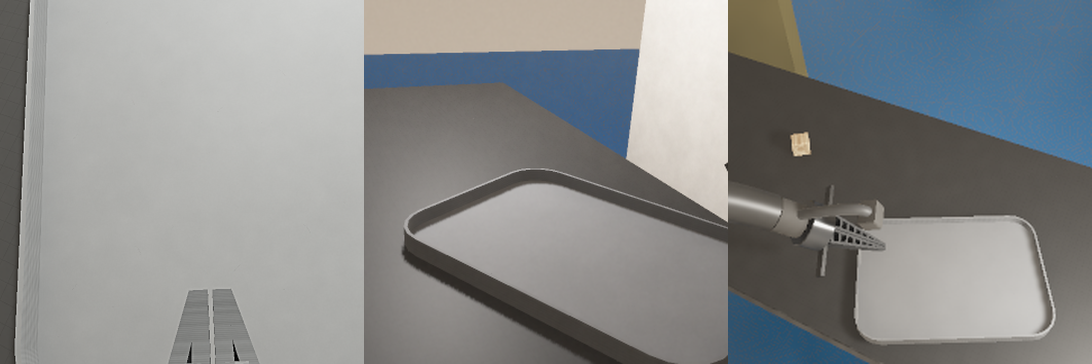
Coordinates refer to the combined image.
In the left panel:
For this image, determine the depth of the tray seen at (x=255, y=185). I need it in inches. -> 8.7
Please verify whether the lens is less than 4 inches from the point at (x=218, y=169). Write 1 for yes and 0 for no. -> 0
Give me the range from the camera to the point at (x=196, y=296). I need it in inches. -> 3.9
What's the camera depth reading for the point at (x=283, y=324) (inches)? -> 7.8
How far away does the point at (x=71, y=322) sit from the point where this was shot (inches)? -> 8.9
